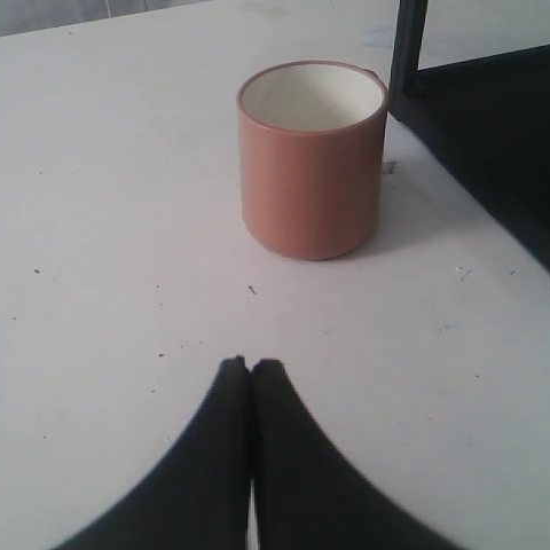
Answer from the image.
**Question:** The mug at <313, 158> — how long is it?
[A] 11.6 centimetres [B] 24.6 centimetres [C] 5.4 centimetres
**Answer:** A

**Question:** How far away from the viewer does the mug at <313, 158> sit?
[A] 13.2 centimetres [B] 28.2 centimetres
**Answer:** B

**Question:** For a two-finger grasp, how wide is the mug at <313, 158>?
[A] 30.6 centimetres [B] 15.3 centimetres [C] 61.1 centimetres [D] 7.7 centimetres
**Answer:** D

